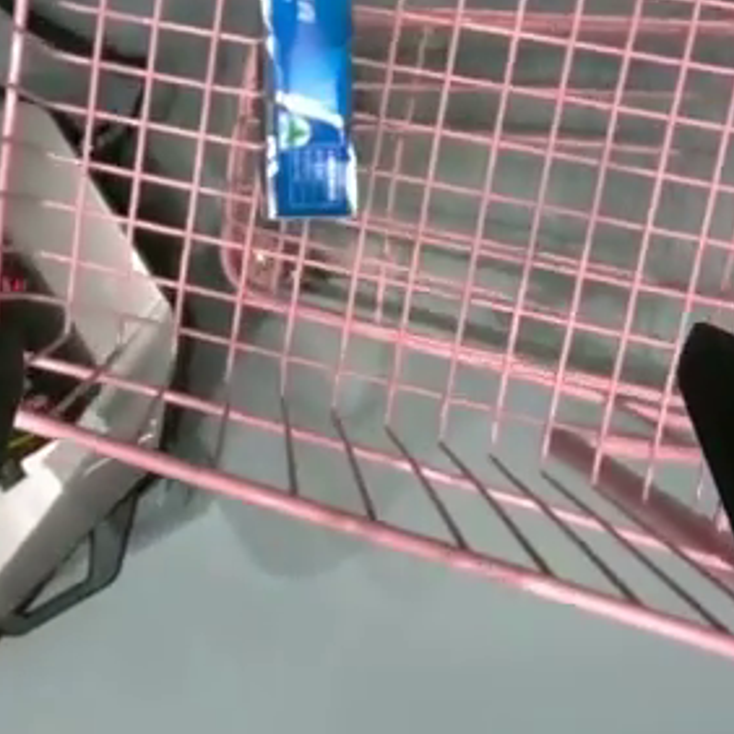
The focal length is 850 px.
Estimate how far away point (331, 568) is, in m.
0.967
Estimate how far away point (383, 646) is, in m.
0.976
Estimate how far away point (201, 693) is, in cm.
101.9
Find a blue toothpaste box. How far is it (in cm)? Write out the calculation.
Location: (305, 61)
Edges: (270, 69), (351, 68)
Apparent size = sqrt((351 - 270)^2 + (69 - 68)^2) = 81 px
Physical size: about 3.2 cm
Distance from the camera = focal length * physical size / apparent size = 850 * 3.2 / 81 = 33.6 cm
